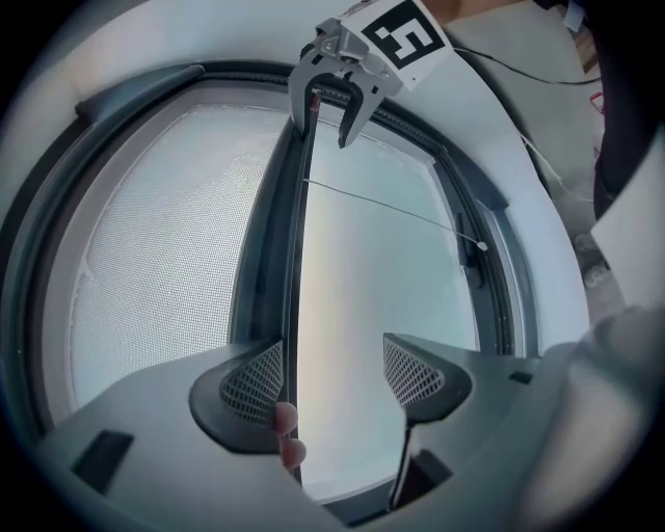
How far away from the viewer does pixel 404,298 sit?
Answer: 23.8cm
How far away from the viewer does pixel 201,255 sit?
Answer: 15.7cm
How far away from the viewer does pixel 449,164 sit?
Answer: 38.7cm
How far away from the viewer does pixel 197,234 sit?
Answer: 16.3cm
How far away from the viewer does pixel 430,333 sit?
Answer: 23.3cm
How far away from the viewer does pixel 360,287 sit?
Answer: 21.8cm
